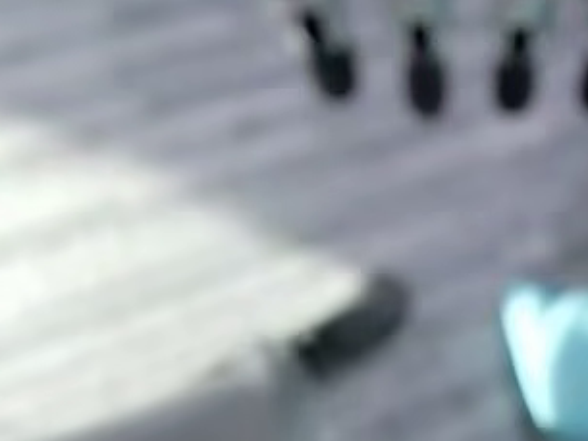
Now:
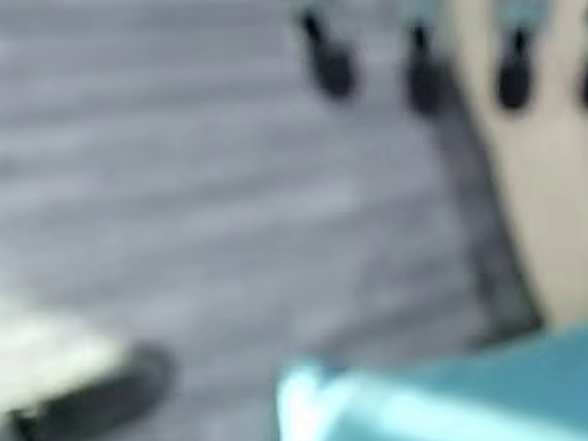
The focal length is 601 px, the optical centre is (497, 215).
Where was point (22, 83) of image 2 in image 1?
[246, 50]
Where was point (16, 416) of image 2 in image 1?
[294, 340]
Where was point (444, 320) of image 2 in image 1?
out of view
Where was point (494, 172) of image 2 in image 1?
out of view
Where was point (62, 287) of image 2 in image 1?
[306, 228]
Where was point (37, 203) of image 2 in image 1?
[275, 155]
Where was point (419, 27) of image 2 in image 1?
on the gripper
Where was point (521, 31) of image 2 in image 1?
on the gripper
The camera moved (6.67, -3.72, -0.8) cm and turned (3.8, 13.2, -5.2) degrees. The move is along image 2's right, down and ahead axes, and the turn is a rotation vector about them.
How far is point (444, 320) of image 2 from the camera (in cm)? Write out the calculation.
In image 1: out of view, so can't triangulate
Estimated depth ≈ 67.1 cm
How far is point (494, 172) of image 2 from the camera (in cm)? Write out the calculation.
In image 1: out of view, so can't triangulate
Estimated depth ≈ 76.4 cm
